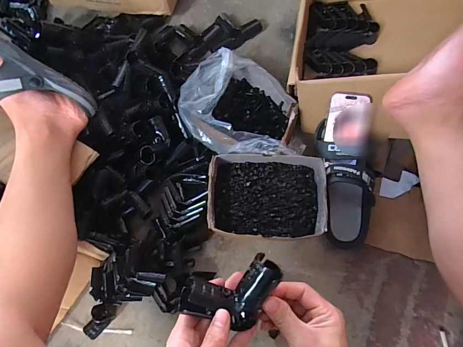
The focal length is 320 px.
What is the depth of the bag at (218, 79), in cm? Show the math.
Endpoints: (177, 101), (295, 101)
True size ~ 23.5 cm
Apparent size = 295 - 177 = 118 px
Depth = focal length * true size / apparent size = 320 * 23.5 / 118 = 63.7 cm
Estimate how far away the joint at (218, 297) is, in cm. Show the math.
Endpoints: (182, 289), (274, 289)
True size ~ 9.8 cm
Apparent size = 274 - 182 = 92 px
Depth = focal length * true size / apparent size = 320 * 9.8 / 92 = 34.1 cm
